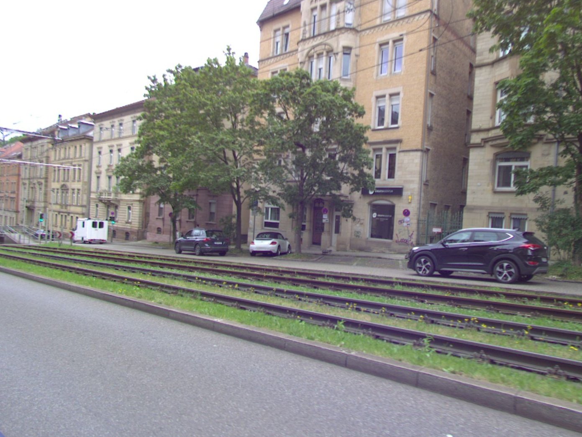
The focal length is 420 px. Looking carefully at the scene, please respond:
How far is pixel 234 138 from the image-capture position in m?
26.0

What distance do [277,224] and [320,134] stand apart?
1335 centimetres

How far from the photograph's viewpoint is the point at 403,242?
25195mm

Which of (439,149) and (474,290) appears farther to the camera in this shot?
(439,149)

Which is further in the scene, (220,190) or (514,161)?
(220,190)

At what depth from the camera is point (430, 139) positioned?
2518 cm

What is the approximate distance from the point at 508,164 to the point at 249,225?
77.8 ft

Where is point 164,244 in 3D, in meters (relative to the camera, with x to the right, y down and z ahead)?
(-11.37, 2.30, 38.48)

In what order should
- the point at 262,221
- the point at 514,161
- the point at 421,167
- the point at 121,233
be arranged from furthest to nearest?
1. the point at 121,233
2. the point at 262,221
3. the point at 421,167
4. the point at 514,161

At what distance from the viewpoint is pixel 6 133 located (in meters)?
28.4

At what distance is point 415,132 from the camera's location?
977 inches

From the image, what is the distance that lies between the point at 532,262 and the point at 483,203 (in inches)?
432

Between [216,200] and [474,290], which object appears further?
[216,200]

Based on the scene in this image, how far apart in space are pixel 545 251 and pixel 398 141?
15.2 m

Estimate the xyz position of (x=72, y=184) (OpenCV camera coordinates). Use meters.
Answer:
(-32.89, -4.94, 65.20)

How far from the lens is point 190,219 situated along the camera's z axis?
4203cm

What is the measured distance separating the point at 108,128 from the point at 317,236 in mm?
39108

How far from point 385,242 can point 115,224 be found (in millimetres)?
39952

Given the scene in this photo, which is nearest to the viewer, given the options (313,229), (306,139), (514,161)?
(306,139)

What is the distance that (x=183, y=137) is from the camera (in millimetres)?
27670

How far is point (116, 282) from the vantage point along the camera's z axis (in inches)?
429

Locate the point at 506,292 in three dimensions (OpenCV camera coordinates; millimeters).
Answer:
(4588, 1522, 8648)

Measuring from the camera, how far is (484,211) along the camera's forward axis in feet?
71.3
